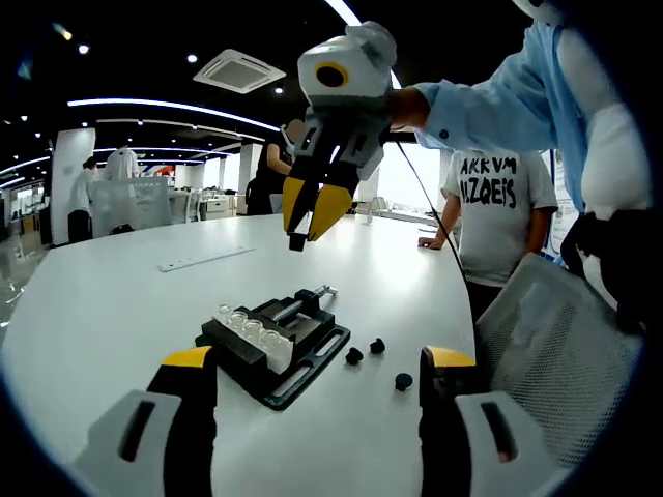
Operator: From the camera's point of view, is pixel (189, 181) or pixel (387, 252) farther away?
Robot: pixel (189, 181)
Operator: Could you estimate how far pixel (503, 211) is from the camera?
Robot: 57.9cm
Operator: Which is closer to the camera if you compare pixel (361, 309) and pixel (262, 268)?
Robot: pixel (361, 309)
